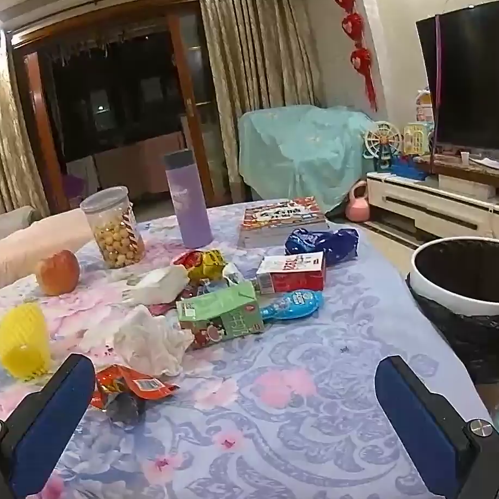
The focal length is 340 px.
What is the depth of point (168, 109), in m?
3.502
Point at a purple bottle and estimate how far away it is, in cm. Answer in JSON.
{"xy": [182, 174], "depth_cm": 61.8}
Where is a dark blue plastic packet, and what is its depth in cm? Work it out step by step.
Pixel: (336, 246)
Edges: (285, 247), (356, 248)
Span in the image = sqrt((356 - 285)^2 + (248 - 247)^2) = 71 px
Real span: about 10.3 cm
Depth = focal length * real span / span in the image = 340 * 10.3 / 71 = 49.3 cm
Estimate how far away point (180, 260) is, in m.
0.507
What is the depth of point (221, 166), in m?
2.968
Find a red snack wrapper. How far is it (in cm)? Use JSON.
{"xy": [116, 379], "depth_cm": 25.7}
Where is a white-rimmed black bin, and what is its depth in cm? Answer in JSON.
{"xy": [487, 293], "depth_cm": 39.2}
